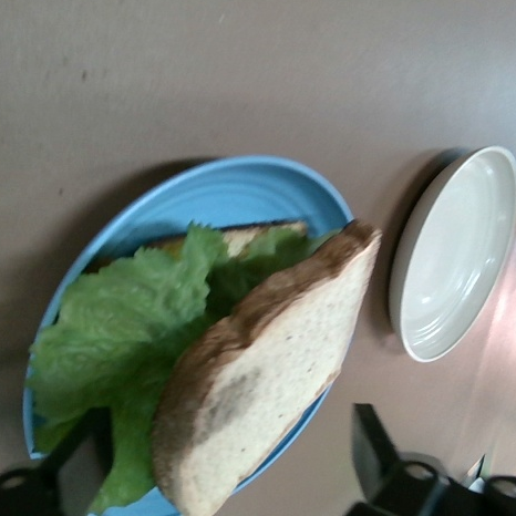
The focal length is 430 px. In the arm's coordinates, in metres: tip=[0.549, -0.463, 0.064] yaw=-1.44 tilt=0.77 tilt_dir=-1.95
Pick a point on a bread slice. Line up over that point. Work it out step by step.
Bread slice: pixel (247, 380)
Spot straight below the gripper: (234, 417)
Offset right in the image ≈ 0.005 m
Offset up in the image ≈ 0.016 m
Image right, in the arm's axes = (cos(yaw), sin(yaw)) = (cos(-1.44), sin(-1.44)) = (0.130, -0.991)
Image up, in the arm's axes = (-sin(yaw), cos(yaw)) = (0.991, 0.130)
Move = offset right × image right + offset up × image up = 0.005 × (0.130, -0.991) + 0.016 × (0.991, 0.130) = (0.017, -0.003) m
Target = tip + move = (0.549, -0.463) + (0.017, -0.003) = (0.566, -0.466) m
Distance to move = √(0.017² + (-0.003)²) = 0.017 m
Lined up already (within 0.02 m)? 0.017 < 0.02, so yes
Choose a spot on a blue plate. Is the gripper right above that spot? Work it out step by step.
Blue plate: pixel (239, 189)
Spot straight below the gripper: (234, 417)
Offset right in the image ≈ 0.052 m
Offset up in the image ≈ 0.067 m
Image right, in the arm's axes = (cos(yaw), sin(yaw)) = (cos(-1.44), sin(-1.44)) = (0.130, -0.991)
Image up, in the arm's axes = (-sin(yaw), cos(yaw)) = (0.991, 0.130)
Move = offset right × image right + offset up × image up = 0.052 × (0.130, -0.991) + 0.067 × (0.991, 0.130) = (0.073, -0.043) m
Target = tip + move = (0.549, -0.463) + (0.073, -0.043) = (0.622, -0.506) m
Distance to move = √(0.073² + (-0.043)²) = 0.085 m
Lined up (within 0.02 m)? 0.085 ≥ 0.02, so no
